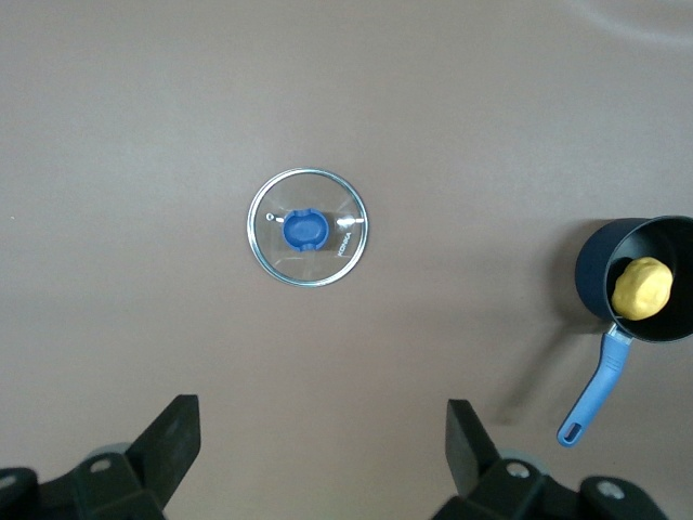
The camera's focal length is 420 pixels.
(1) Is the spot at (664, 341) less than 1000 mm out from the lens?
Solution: yes
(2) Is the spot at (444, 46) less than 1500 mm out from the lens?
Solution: yes
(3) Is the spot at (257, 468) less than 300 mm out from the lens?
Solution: no
